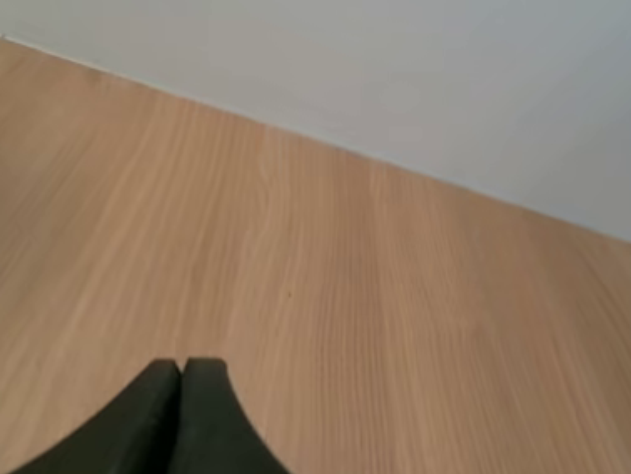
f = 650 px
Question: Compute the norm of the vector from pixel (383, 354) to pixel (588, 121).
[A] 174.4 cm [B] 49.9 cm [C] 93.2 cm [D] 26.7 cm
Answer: [D]

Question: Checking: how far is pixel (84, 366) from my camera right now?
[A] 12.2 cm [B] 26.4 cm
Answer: [B]

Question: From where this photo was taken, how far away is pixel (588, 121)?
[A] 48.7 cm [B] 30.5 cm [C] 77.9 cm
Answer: [A]

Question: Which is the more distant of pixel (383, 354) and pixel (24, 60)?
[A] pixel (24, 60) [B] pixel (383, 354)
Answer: [A]

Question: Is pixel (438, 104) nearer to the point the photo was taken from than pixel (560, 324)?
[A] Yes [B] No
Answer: [B]

